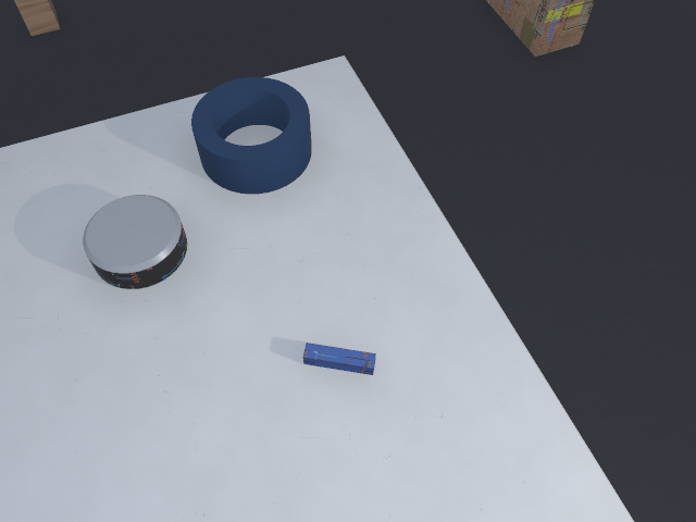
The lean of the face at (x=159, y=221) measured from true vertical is 90°.
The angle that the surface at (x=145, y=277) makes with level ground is 90°.
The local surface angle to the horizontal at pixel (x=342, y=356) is 1°.
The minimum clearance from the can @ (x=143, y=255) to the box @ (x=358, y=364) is 14.2 cm.
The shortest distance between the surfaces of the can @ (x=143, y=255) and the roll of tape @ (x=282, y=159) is 5.8 cm.
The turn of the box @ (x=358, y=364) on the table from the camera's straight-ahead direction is 80°.
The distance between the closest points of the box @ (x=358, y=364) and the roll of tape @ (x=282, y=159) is 17.5 cm.
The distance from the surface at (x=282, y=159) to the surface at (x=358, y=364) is 21.1 cm.
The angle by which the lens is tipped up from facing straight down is 34°.
